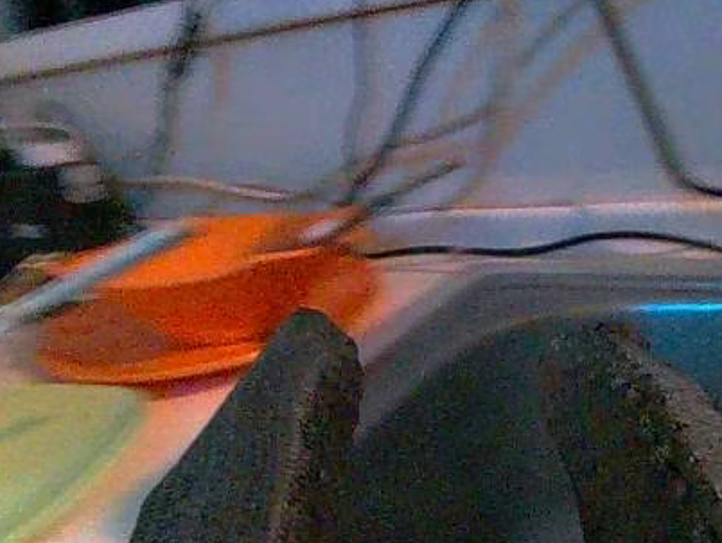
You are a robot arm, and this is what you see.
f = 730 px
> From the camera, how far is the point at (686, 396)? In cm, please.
Around 7.4 centimetres.
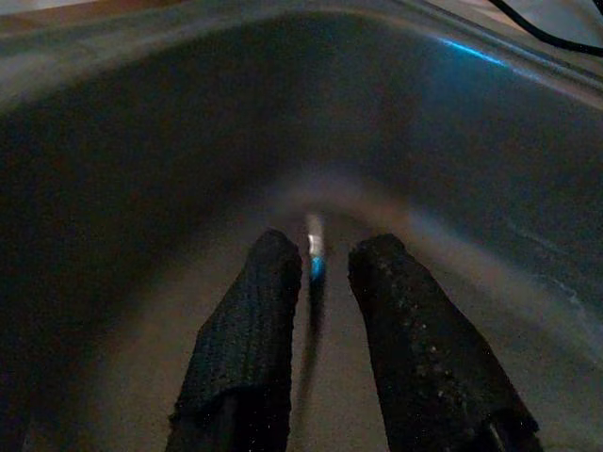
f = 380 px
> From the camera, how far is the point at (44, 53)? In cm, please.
Around 14.7 centimetres.
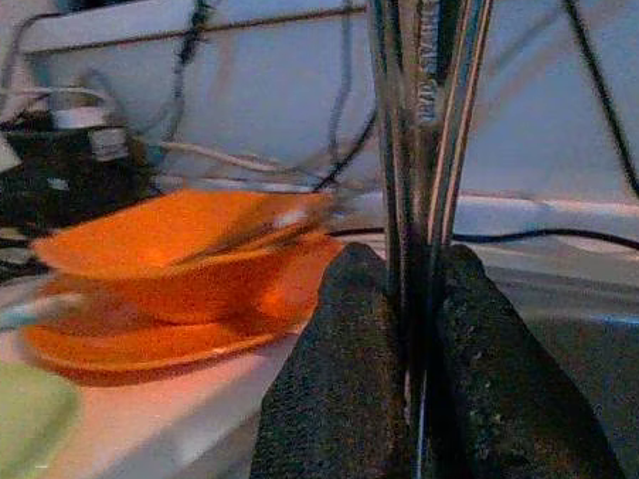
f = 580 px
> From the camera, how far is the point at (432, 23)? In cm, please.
Around 7.5 centimetres.
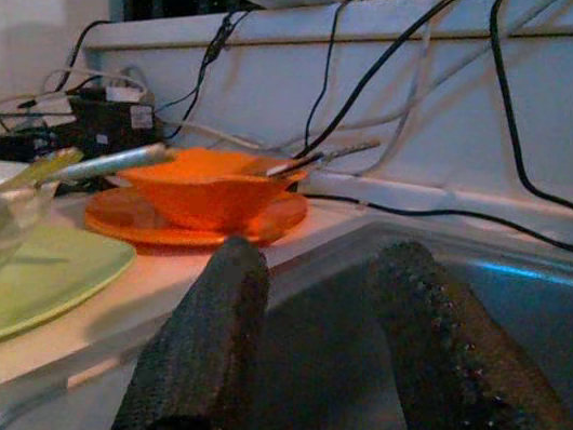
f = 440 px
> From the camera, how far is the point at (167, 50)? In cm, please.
Around 69.2 centimetres.
